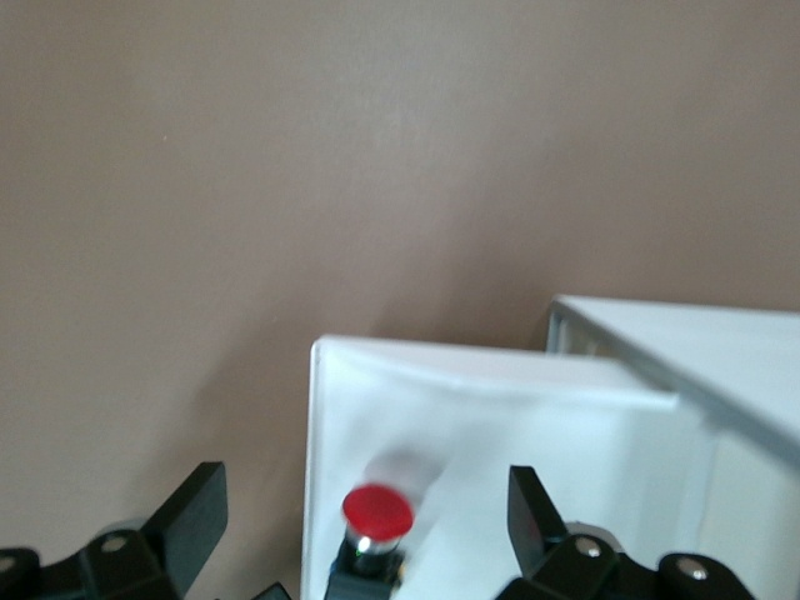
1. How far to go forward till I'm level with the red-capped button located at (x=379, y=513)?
0.086 m
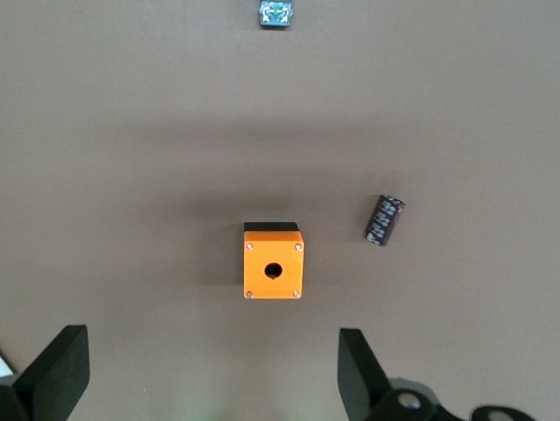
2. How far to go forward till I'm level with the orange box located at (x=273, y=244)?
0.353 m
